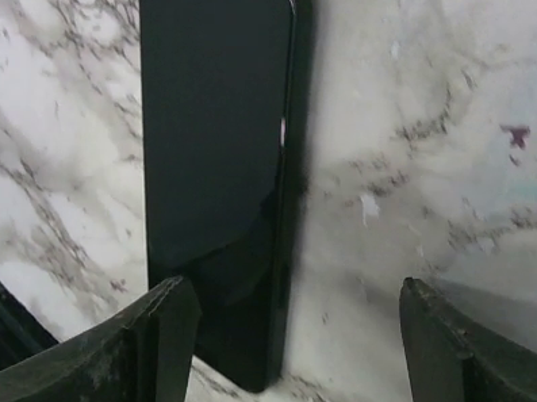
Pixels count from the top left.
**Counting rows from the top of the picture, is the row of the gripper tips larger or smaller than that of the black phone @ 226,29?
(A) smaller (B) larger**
(B) larger

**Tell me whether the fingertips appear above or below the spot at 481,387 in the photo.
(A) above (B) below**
(A) above

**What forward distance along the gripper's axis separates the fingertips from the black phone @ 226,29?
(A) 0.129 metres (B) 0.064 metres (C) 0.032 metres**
(B) 0.064 metres

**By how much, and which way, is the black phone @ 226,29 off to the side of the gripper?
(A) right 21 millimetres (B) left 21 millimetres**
(B) left 21 millimetres

